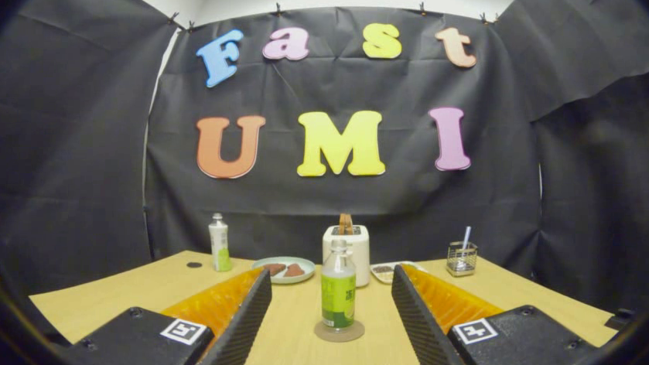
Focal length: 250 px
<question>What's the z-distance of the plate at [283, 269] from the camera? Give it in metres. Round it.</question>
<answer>0.72 m</answer>
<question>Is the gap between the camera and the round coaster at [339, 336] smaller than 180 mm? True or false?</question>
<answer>False</answer>
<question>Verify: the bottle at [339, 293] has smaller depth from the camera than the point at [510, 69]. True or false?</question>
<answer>True</answer>
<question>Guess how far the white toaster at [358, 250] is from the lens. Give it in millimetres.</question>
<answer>602 mm</answer>
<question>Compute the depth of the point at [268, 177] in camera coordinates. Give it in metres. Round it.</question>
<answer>0.95 m</answer>
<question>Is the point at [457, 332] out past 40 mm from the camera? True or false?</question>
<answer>True</answer>
